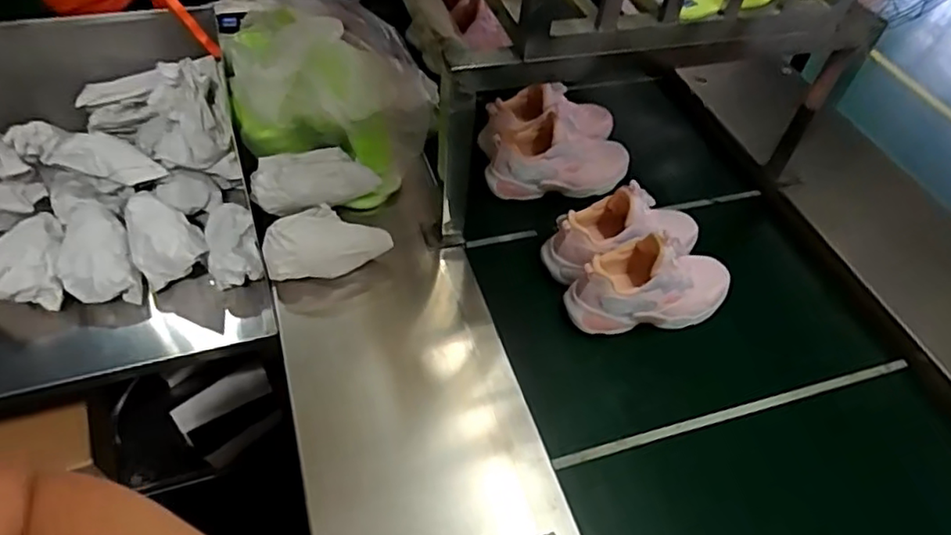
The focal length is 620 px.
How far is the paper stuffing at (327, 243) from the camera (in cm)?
74.6
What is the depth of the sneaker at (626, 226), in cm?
78.9
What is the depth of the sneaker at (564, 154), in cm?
89.2
